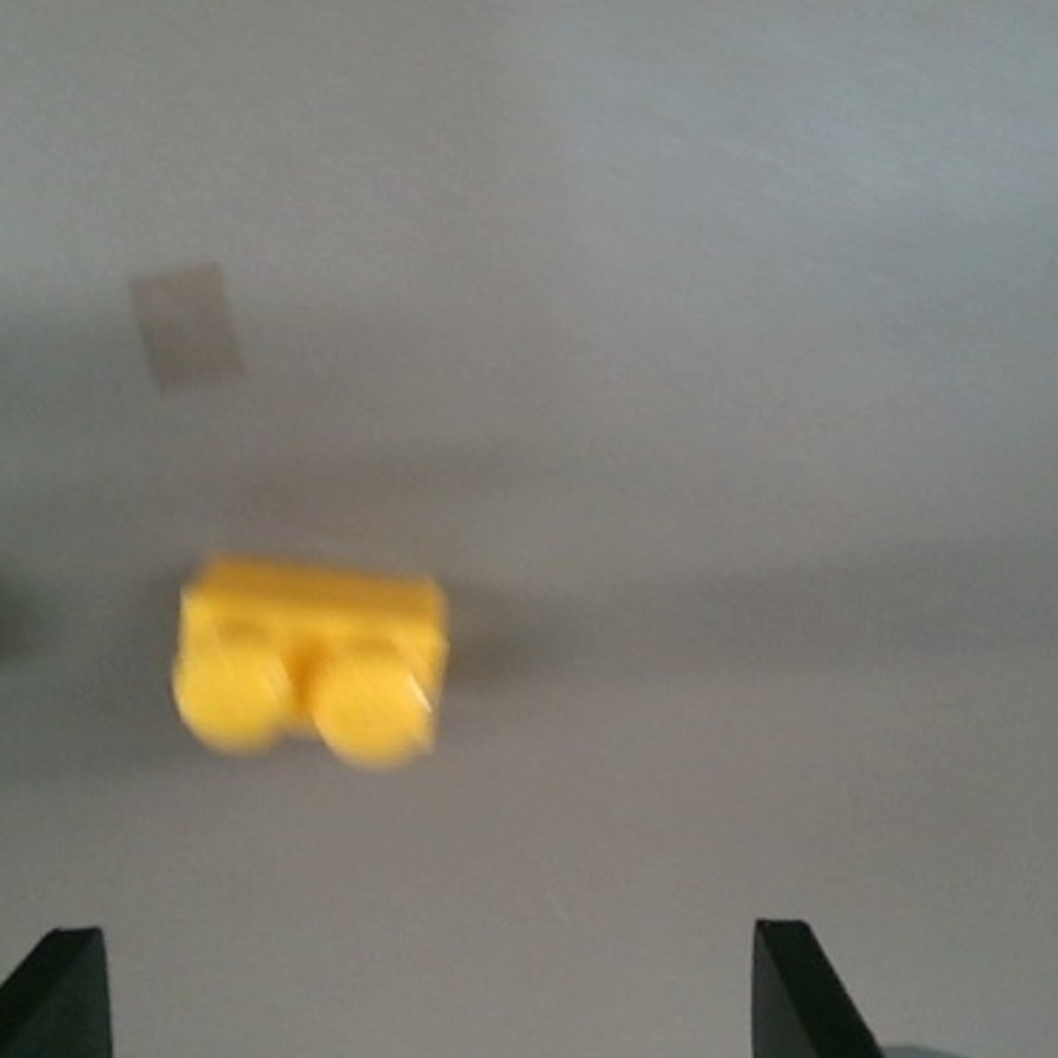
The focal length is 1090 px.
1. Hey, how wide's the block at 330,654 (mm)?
It's about 65 millimetres across.
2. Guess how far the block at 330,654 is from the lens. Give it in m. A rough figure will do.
About 0.27 metres from the camera.
